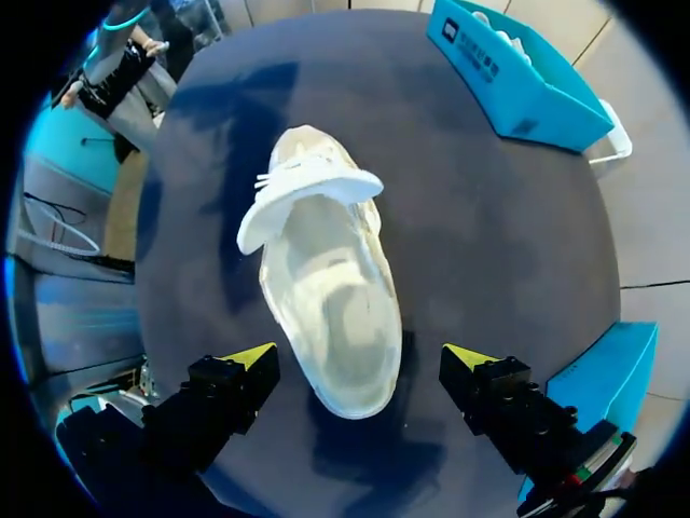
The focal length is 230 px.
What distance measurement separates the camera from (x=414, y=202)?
262 mm

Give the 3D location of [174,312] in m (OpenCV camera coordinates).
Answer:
(-0.268, 0.067, 0.240)

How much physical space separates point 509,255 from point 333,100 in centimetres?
33.9

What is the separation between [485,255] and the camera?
0.843ft

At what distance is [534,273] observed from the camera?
0.256m

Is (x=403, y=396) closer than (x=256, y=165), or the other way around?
(x=403, y=396)

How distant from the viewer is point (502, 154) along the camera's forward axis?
0.904 ft

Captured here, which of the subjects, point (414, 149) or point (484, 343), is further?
point (414, 149)

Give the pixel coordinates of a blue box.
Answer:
[518, 82]

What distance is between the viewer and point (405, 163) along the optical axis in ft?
0.880

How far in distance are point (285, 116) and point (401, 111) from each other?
175mm

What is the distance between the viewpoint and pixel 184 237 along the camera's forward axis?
252 mm

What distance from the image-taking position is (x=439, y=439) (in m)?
0.229

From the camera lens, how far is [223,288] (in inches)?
9.68

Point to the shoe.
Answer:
(329, 312)

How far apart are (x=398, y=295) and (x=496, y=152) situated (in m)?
0.270

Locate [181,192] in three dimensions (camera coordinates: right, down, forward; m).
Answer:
(-0.279, -0.114, 0.260)

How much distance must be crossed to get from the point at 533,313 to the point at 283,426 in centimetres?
37.5
